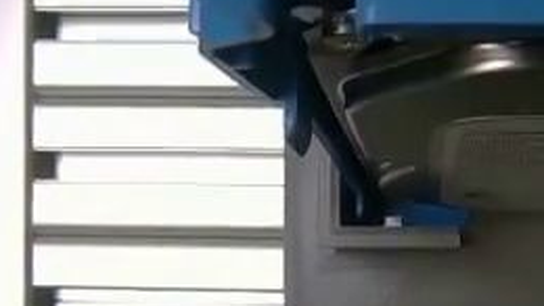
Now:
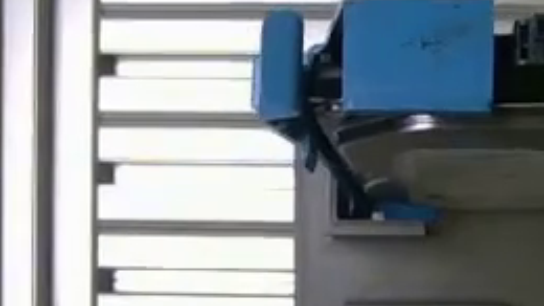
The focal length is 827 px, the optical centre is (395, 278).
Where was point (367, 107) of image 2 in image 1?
[403, 21]
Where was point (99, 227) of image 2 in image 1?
[34, 234]
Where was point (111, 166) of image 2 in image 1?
[51, 156]
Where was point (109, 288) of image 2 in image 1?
out of view
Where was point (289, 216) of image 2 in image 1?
[278, 221]
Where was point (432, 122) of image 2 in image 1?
[514, 58]
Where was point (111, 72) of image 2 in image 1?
[51, 35]
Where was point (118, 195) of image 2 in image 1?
[59, 194]
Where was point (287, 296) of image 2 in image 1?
out of view
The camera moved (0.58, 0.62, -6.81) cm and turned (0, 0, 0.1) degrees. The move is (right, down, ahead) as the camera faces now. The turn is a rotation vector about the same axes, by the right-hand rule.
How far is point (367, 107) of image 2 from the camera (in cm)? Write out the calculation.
In image 1: (403, 21)
Lens distortion: small
With the camera's turn undone = (403, 21) rotated by (0, 0, -0.1) degrees = (403, 21)
Parallax in y = 21 - 107 = -86 px
Pixels from centre = 21 - 278 = -257 px
Depth = (focal length * move down - pixels from centre * move ahead) / parallax = (827 * 0.62 - (-257) * (-6.81)) / (-86) = (512.74 - 1750.17) / (-86) = -1237.43 / (-86) = 14.4 cm
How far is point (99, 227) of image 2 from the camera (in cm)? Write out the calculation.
In image 1: (34, 234)
Lens distortion: small
With the camera's turn undone = (34, 234) rotated by (0, 0, -0.1) degrees = (34, 235)
Parallax in x = 34 - 99 = -65 px
Pixels from centre = 34 - 395 = -361 px
Depth = (focal length * move right - pixels from centre * move ahead) / parallax = (827 * 0.58 - (-361) * (-6.81)) / (-65) = (479.66 - 2458.41) / (-65) = -1978.75 / (-65) = 30.4 cm
